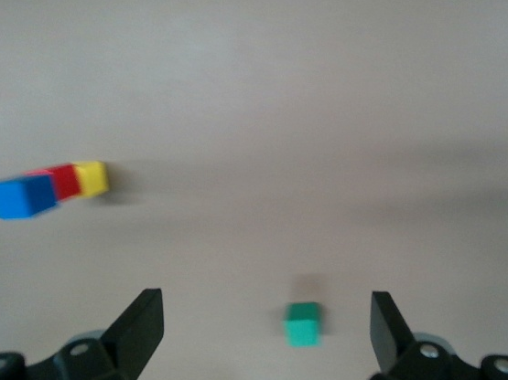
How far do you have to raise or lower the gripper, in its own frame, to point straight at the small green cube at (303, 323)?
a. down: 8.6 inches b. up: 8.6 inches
a
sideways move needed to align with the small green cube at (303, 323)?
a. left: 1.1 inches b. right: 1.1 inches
b
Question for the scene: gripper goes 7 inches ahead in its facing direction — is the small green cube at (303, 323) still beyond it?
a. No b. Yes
b
